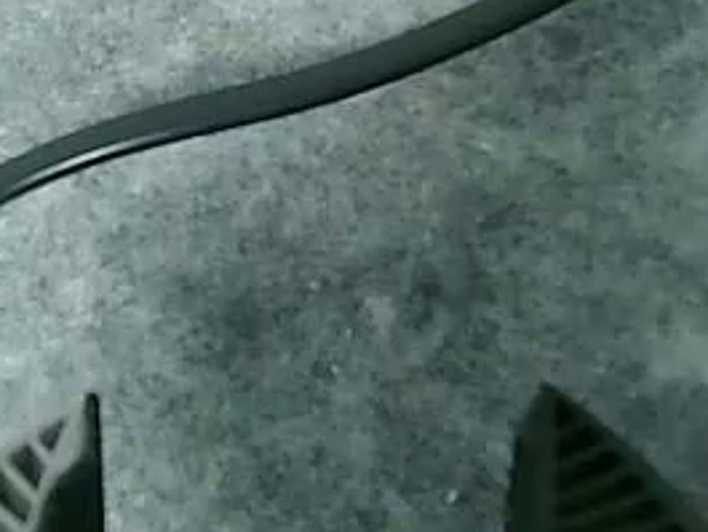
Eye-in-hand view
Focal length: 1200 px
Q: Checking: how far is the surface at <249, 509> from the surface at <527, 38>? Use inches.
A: 2.5
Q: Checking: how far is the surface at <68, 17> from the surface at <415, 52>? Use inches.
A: 1.8
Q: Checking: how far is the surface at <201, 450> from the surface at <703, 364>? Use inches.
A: 2.3
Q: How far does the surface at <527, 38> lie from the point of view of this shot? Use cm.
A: 14.3
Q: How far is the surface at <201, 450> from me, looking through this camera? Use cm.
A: 14.4
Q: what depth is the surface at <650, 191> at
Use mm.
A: 139
